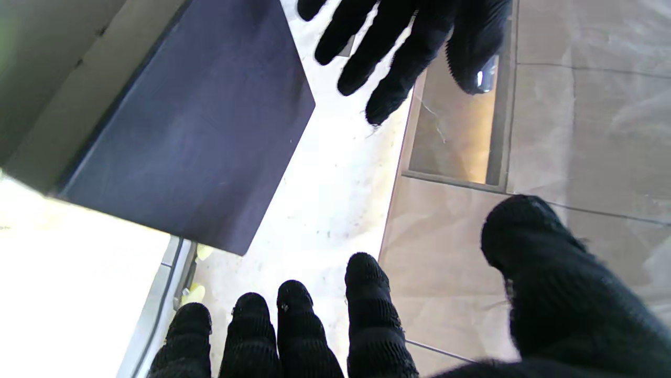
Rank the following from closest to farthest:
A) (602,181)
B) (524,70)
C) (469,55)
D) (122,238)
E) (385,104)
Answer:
(469,55), (385,104), (122,238), (602,181), (524,70)

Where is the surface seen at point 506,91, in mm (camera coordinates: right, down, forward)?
(298, -157, 462)

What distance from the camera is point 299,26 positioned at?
0.59 meters

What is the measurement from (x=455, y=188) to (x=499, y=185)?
0.06m

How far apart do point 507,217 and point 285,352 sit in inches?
3.42

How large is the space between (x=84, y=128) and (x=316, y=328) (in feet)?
0.39

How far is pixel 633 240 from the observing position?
14.72 inches

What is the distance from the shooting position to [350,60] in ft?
0.67

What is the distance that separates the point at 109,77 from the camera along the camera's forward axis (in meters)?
0.11

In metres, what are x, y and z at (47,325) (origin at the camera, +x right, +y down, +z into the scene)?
(-0.261, 0.131, 0.266)

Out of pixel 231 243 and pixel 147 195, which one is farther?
pixel 231 243

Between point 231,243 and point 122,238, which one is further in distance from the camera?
point 122,238

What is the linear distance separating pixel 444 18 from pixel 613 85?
18.46 inches

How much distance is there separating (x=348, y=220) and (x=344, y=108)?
0.20 meters

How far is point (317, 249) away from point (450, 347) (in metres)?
0.23

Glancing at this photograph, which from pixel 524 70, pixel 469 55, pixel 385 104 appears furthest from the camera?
pixel 524 70

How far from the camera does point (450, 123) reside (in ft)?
1.52

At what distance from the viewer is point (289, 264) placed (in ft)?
1.47

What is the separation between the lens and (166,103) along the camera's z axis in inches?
4.92

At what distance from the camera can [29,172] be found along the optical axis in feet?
0.34

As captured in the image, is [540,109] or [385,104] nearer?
[385,104]

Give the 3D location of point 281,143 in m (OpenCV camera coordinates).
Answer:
(-0.033, -0.035, 0.225)

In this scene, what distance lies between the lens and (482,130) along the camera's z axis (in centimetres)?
45.2
